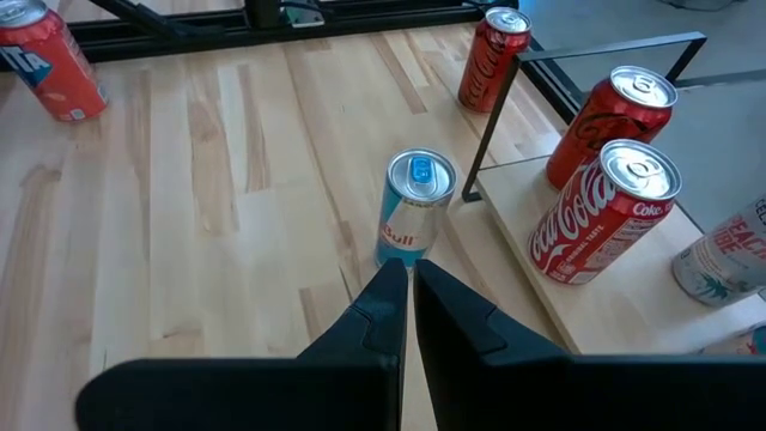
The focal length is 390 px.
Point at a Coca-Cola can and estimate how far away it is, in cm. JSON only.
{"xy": [618, 193], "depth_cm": 25.3}
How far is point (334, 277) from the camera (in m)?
0.380
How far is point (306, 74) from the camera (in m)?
0.560
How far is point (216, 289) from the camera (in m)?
0.363
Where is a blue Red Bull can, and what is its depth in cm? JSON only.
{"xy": [419, 189], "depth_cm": 28.2}
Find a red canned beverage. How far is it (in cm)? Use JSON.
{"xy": [626, 111], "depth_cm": 31.2}
